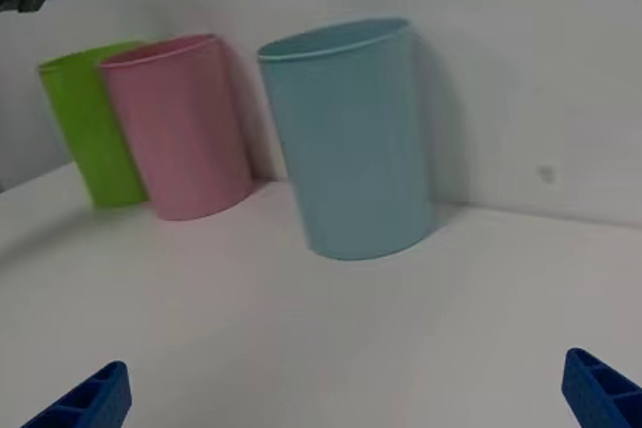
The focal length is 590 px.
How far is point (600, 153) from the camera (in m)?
0.542
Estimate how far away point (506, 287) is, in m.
0.513
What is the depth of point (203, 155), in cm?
73.8
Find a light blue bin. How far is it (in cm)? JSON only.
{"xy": [350, 141], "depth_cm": 53.4}
